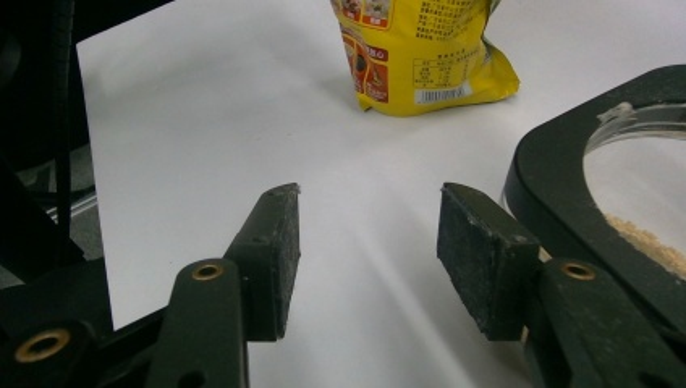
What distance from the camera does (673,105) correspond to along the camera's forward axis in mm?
95

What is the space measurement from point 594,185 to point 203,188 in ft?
0.722

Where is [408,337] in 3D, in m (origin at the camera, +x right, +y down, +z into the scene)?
(0.028, 0.062, 0.150)

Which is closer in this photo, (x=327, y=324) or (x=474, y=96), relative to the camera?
(x=327, y=324)

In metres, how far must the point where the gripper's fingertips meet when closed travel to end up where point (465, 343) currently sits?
0.077

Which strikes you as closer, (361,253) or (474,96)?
(361,253)

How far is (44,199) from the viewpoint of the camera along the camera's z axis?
1.110 metres

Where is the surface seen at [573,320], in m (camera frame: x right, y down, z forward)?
(0.036, 0.020, 0.055)

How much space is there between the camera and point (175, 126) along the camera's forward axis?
0.264 meters

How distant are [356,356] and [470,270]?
0.088m

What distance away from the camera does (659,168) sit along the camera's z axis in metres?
0.173

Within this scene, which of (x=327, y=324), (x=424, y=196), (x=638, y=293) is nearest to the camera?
(x=638, y=293)

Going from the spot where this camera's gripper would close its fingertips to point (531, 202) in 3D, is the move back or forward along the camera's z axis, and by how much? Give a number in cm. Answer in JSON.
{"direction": "back", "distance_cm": 2.5}

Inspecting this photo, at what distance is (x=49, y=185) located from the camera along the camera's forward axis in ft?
3.832

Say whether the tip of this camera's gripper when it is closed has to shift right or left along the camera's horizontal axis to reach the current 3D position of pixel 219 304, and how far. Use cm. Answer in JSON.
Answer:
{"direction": "left", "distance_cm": 3.0}

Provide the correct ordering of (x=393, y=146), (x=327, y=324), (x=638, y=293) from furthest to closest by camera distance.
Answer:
(x=393, y=146) > (x=327, y=324) > (x=638, y=293)

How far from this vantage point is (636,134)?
4.13 inches

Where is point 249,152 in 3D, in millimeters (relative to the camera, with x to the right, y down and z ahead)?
(-61, -27, 233)

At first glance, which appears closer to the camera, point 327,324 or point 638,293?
point 638,293

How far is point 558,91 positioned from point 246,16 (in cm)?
27.7

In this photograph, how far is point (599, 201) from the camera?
169mm

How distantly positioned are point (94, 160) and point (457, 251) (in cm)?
27.4

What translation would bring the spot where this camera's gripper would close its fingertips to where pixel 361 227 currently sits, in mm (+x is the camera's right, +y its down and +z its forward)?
(1, 11, 73)

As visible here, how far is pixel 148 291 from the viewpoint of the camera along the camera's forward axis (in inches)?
7.41

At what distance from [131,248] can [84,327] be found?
171 millimetres

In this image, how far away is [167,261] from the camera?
0.647 ft

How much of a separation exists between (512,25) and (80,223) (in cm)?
128.5
